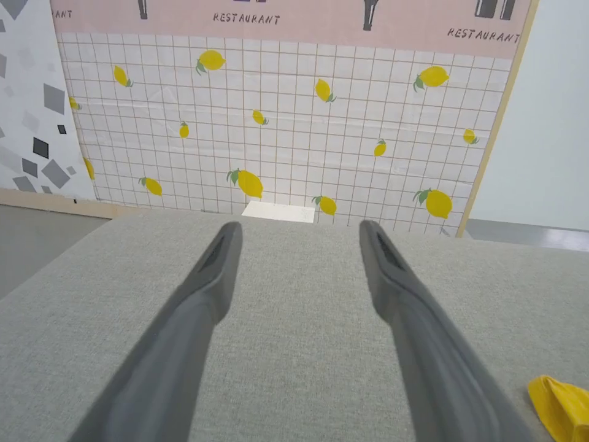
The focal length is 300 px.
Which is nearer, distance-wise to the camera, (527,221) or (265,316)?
(265,316)

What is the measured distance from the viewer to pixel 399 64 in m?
0.75

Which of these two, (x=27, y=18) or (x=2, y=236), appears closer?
(x=27, y=18)

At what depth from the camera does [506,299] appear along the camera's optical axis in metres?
0.31

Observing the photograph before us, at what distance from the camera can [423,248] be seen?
0.40 m

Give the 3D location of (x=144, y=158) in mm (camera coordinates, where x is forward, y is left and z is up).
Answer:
(963, 491, 207)

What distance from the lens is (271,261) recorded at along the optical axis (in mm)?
353

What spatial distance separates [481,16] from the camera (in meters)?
0.69

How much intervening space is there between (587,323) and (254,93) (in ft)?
2.67

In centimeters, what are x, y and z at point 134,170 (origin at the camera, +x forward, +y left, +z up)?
(99.1, 53.9, 16.9)

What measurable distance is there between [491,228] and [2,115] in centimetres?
177.7

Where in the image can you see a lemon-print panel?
(289,123)

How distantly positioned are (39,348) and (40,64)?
39.54 inches

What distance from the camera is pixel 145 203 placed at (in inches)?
41.06

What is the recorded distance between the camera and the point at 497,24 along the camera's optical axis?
69.0 centimetres

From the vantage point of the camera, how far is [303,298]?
0.30 m

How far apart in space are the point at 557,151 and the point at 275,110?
0.93 meters
